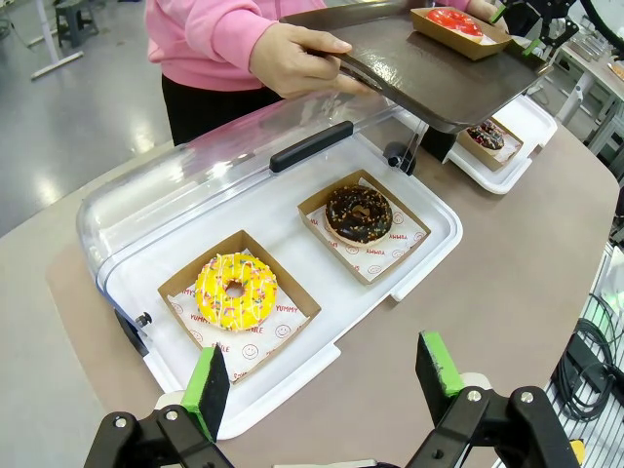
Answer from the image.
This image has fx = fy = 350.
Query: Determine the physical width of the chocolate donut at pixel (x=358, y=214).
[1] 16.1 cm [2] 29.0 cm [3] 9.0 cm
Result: [3]
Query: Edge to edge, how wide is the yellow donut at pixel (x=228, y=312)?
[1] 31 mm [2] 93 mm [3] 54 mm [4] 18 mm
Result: [2]
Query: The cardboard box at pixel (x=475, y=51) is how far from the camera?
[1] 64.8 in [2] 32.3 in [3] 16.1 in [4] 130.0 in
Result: [3]
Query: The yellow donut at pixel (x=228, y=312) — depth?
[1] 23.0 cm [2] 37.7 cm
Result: [2]
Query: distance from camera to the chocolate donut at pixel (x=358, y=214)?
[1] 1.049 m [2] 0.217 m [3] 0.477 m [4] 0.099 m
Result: [3]
